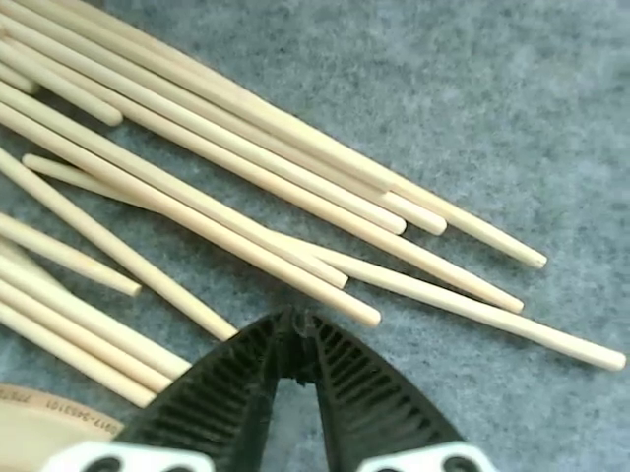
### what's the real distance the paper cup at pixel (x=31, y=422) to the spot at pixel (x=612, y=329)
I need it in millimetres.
roughly 172 millimetres

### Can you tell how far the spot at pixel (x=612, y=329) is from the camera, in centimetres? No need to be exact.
I'd say 14 centimetres.

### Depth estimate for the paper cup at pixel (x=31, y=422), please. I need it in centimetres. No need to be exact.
12 centimetres.

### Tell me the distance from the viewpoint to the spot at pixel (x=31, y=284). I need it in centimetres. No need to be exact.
13 centimetres or so.

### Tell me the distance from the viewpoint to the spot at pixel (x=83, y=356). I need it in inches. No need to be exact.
The depth is 5 inches.

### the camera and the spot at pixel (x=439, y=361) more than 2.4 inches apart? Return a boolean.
true

